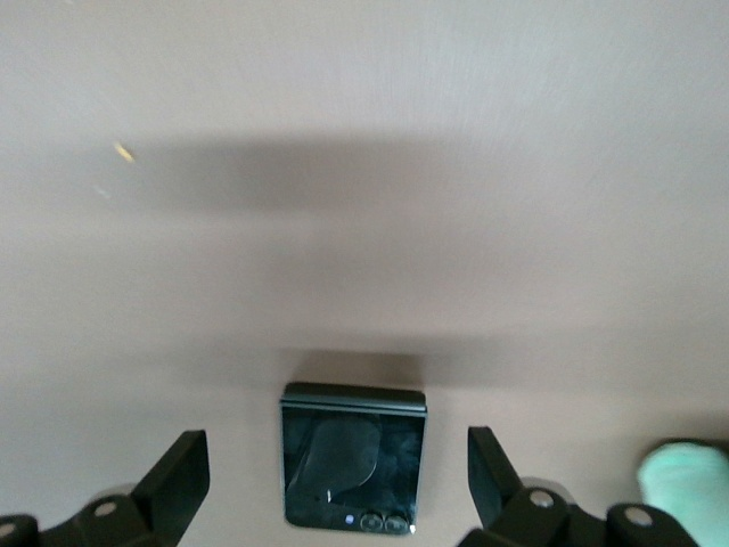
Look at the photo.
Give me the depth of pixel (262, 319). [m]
0.214 metres
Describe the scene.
A glossy dark folded phone rests on a plain pale surface, between two black gripper fingers. A rounded mint-green object is partly in view at the lower right, and a small yellow speck lies at the upper left. Soft shadows stretch across the surface.
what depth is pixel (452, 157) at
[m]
0.184 metres
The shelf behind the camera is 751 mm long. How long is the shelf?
The shelf is 751 mm long.
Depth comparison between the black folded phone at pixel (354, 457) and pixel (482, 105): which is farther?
the black folded phone at pixel (354, 457)
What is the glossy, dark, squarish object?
It looks like a folded flip phone.
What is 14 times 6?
14 times 6 is 84.
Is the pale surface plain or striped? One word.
Plain
